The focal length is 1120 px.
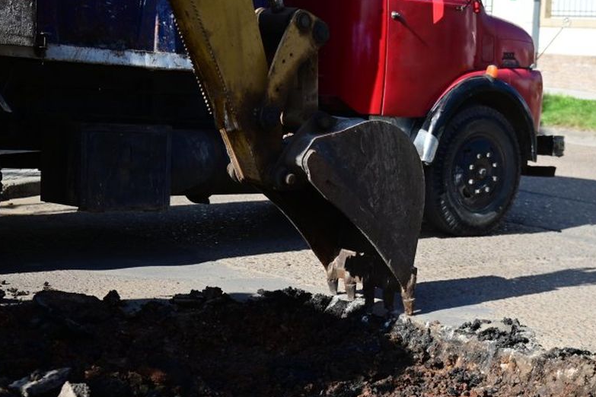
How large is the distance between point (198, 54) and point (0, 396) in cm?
189

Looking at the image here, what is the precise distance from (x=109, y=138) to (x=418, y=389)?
140 inches

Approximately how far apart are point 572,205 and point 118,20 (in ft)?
18.5

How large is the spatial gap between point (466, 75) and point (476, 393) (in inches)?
196

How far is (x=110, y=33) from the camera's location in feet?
25.9

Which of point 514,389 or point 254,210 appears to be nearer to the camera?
point 514,389

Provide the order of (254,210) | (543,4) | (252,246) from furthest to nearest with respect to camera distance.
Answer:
(543,4)
(254,210)
(252,246)

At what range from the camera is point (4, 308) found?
213 inches

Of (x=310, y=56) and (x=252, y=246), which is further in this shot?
(x=252, y=246)

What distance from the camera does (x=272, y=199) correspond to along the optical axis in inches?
238

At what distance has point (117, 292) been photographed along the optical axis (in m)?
6.81

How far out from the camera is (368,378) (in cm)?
534

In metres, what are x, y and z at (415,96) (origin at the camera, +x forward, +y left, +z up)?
(9.44, -0.99, 0.87)

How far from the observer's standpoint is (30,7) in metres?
7.35

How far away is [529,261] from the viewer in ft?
28.3

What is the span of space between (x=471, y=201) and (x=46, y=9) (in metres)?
4.11

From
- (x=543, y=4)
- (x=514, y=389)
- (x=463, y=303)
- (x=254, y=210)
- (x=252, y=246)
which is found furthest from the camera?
(x=543, y=4)

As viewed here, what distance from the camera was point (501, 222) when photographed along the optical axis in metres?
10.4

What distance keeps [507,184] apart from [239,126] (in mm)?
5037

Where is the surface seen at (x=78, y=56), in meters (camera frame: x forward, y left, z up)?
(7.72, 1.48, 0.96)

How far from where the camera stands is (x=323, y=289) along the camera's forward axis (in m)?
7.46

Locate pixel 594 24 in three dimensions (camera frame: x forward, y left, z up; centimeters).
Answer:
(2260, -606, 356)

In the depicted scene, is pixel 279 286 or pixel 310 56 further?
pixel 279 286
